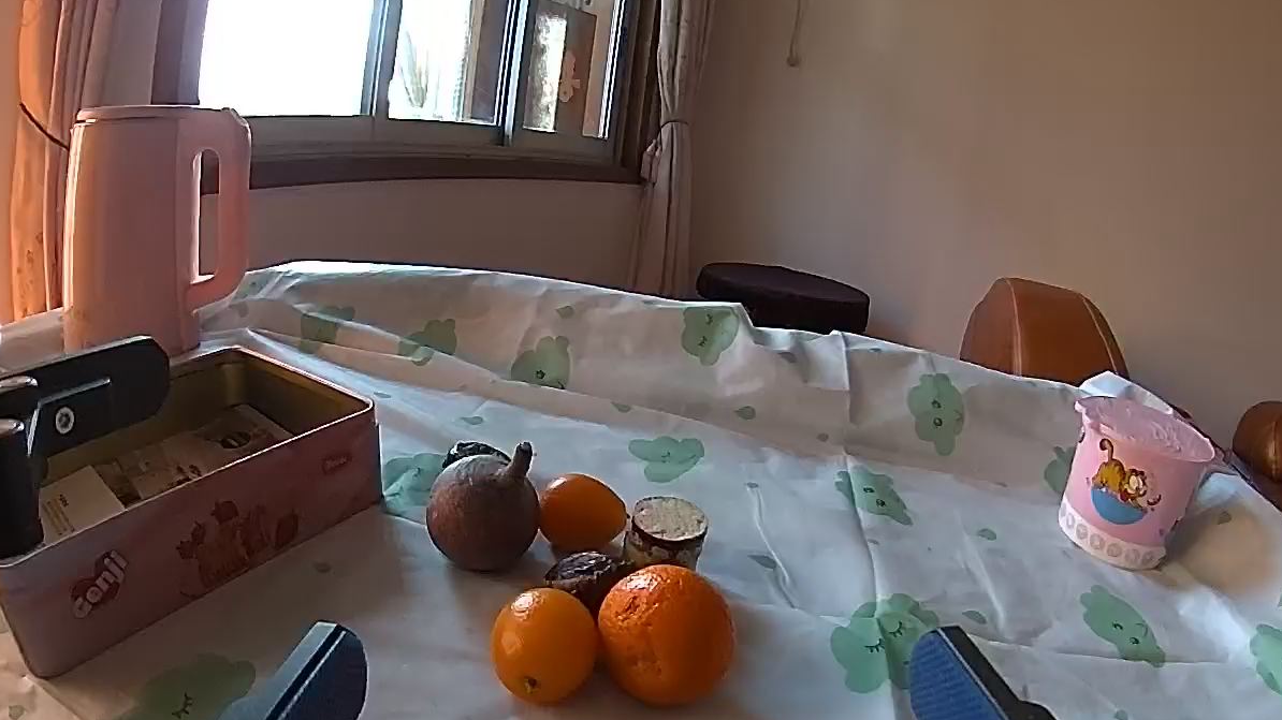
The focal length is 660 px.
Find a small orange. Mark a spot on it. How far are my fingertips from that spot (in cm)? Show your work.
Where the fingertips would meet: pixel (640, 621), depth ≈ 12.9 cm
Small orange: pixel (666, 628), depth ≈ 19.5 cm
Ahead = object depth − fingertip depth = 19.5 − 12.9 = 6.6 cm
Right of the fingertips ≈ 0.9 cm
Down from the fingertips ≈ 2.1 cm
Straight-line distance = √(ahead² + right² + down²) = √(6.6² + 0.9² + 2.1²) = 7.0 cm
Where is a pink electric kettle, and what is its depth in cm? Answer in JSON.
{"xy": [134, 167], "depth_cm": 37.2}
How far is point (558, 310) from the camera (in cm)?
49.1
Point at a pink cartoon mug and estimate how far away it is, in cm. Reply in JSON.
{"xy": [1137, 468], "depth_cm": 30.2}
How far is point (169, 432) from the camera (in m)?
0.323
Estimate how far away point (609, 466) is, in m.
0.370
